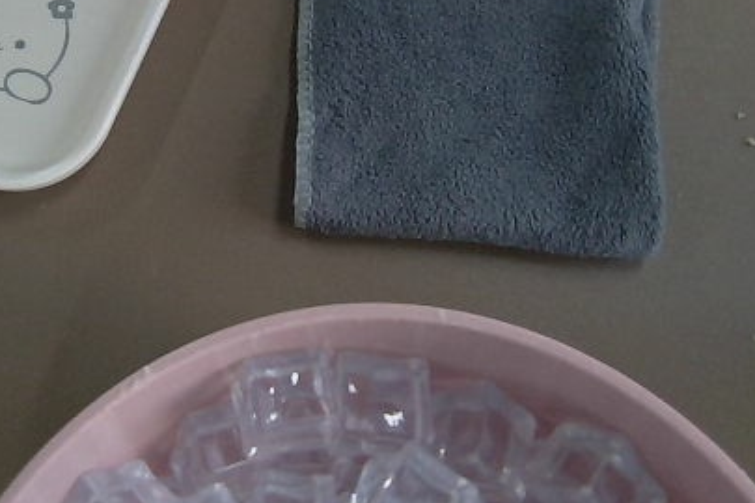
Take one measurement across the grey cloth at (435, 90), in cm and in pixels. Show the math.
Real size ≈ 12.0 cm
Opposite edges: (299, 90), (655, 90)
Apparent size = 655 - 299 = 356 px
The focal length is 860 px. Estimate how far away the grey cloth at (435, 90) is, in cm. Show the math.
Distance from the camera = focal length * real size / apparent size = 860 * 12.0 / 356 = 29.0 cm
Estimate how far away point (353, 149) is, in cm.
29.7
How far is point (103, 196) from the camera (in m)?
0.31
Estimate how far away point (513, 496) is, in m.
0.22
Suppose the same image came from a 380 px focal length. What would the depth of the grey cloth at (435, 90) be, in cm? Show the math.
Distance from the camera = focal length * real size / apparent size = 380 * 12.0 / 356 = 12.8 cm
